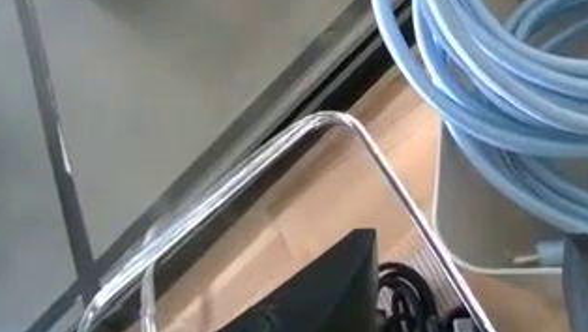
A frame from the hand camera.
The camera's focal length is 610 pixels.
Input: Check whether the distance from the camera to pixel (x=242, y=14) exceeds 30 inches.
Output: Yes.
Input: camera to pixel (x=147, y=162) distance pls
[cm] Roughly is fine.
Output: 206 centimetres.
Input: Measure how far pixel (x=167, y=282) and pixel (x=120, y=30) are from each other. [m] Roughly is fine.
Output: 2.26 metres.
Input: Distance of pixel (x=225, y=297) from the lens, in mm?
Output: 374 millimetres.
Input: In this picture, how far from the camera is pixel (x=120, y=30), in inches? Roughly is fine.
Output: 99 inches.
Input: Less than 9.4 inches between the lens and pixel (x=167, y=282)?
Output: No.
